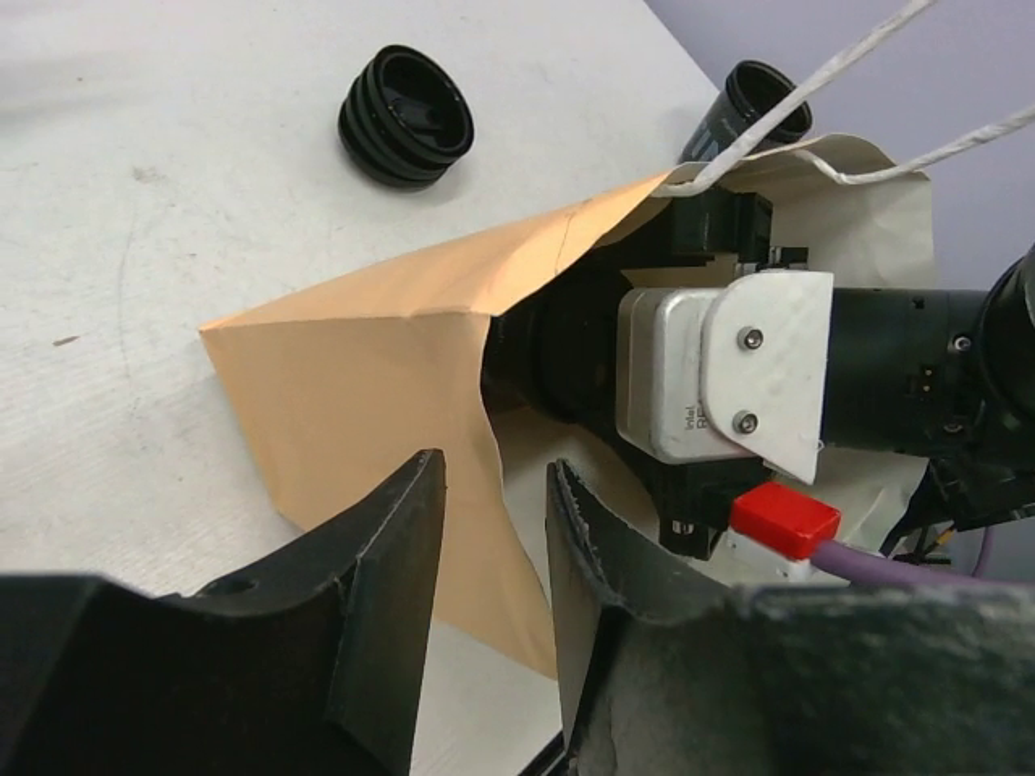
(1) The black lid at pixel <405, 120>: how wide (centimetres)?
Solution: around 8.6 cm
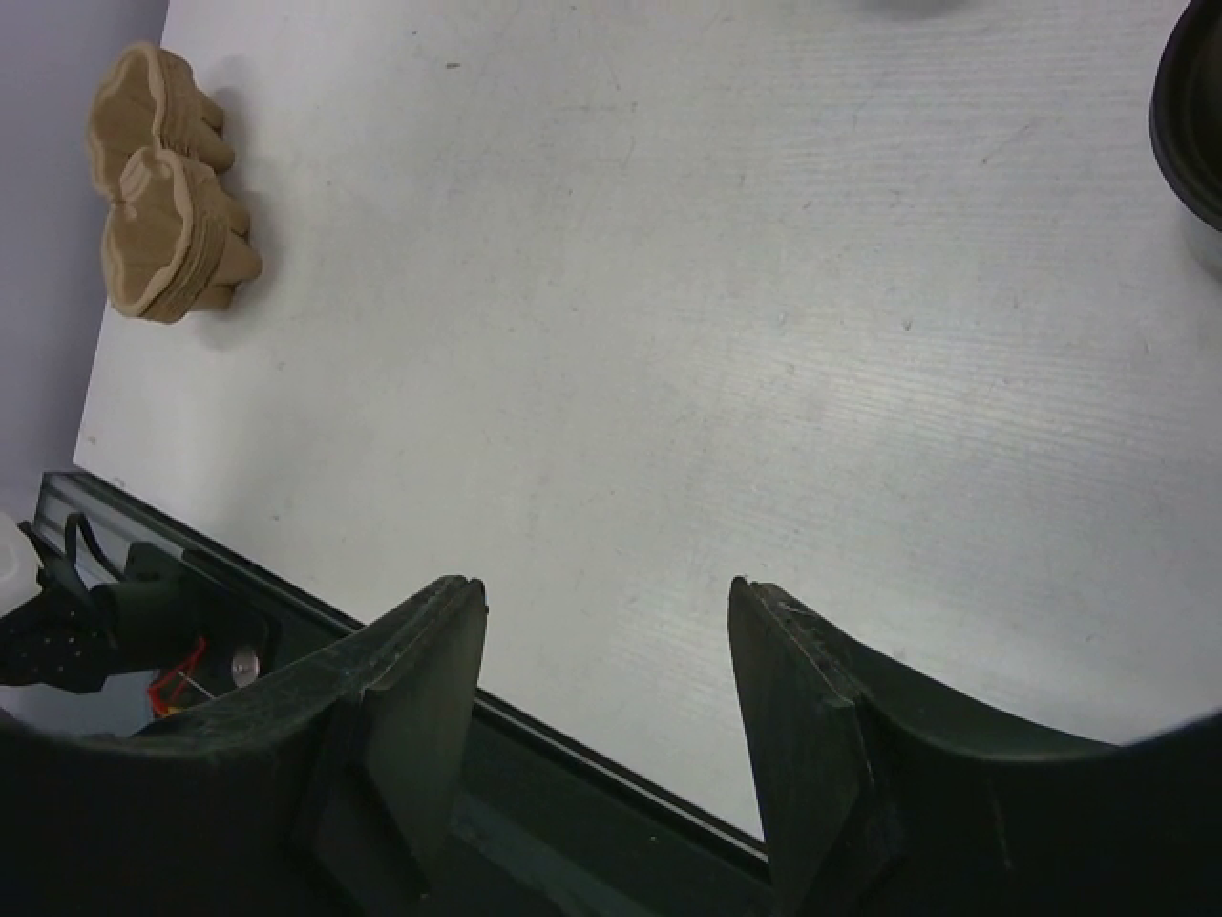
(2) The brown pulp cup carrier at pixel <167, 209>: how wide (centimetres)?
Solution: around 10.7 cm
